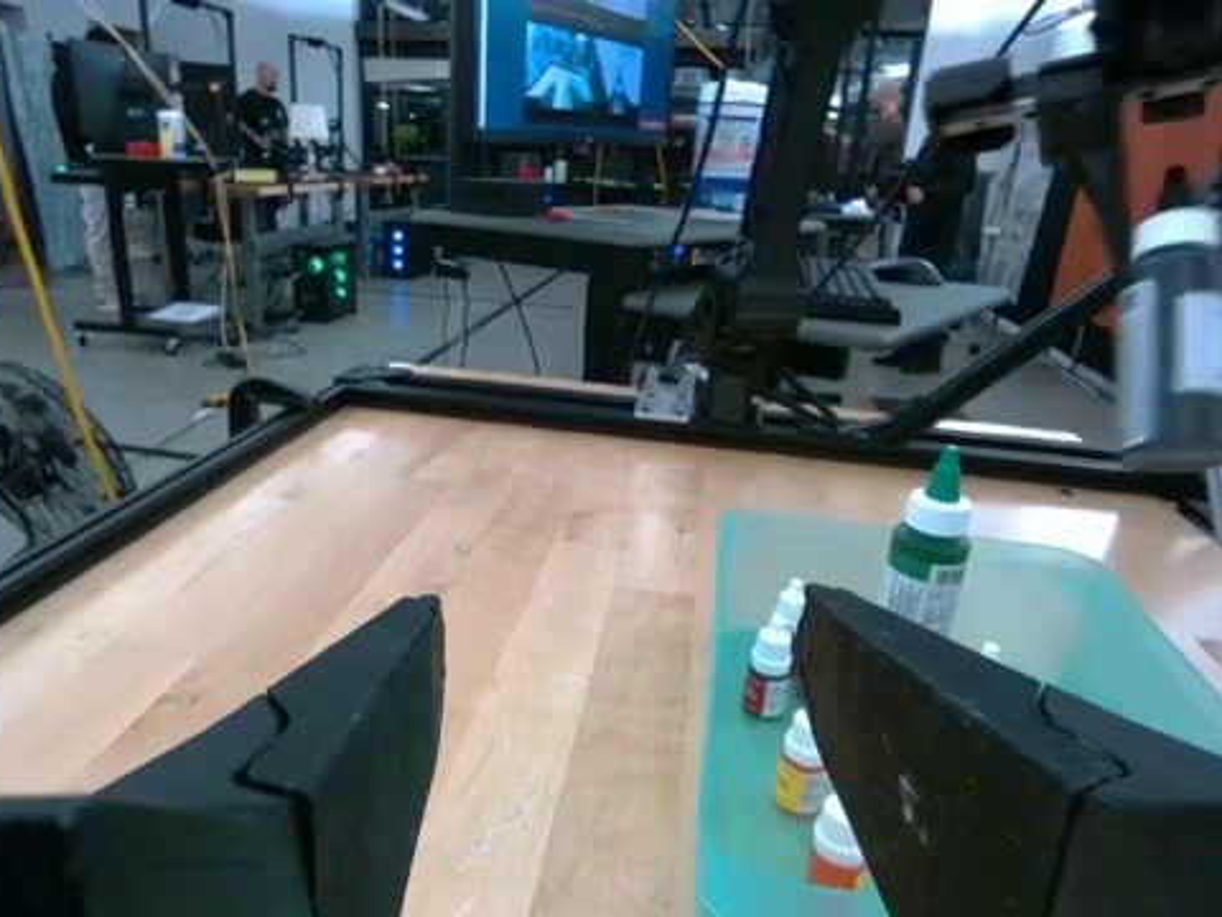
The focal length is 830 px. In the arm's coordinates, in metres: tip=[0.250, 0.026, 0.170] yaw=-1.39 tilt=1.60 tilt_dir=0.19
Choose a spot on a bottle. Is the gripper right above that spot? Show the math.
Bottle: at (1182, 334)
Spot straight below the gripper: below the image
Gap right in the image ≈ 0.230 m
Gap up in the image ≈ 0.210 m
Image right, in the arm's axes = (cos(yaw), sin(yaw)) = (cos(-1.39), sin(-1.39)) = (0.180, -0.984)
Image up, in the arm's axes = (-sin(yaw), cos(yaw)) = (0.984, 0.180)
Move = gap right × image right + gap up × image up = 0.230 × (0.180, -0.984) + 0.210 × (0.984, 0.180) = (0.248, -0.189) m
New position = tip + move = (0.250, 0.026) + (0.248, -0.189) = (0.498, -0.163) m
Distance to move = √(0.248² + (-0.189)²) = 0.312 m
Lined up (within 0.02 m)? 0.312 ≥ 0.02, so no
